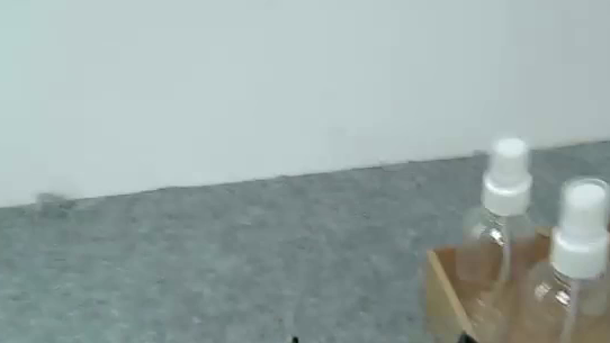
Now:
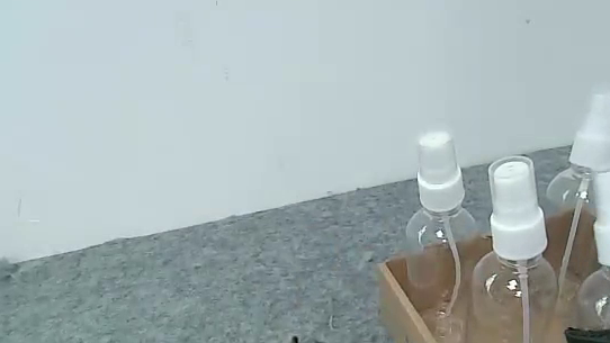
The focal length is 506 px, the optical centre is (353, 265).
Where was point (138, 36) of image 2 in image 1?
out of view
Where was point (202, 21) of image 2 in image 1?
out of view
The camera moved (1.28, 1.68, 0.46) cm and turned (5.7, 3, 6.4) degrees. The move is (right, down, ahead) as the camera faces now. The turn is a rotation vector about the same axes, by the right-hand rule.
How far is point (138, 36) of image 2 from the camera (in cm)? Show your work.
Same point in image 1: out of view, so can't triangulate
Depth ~ 35.9 cm
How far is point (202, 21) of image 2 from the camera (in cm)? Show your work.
Same point in image 1: out of view, so can't triangulate
Depth ~ 36.2 cm
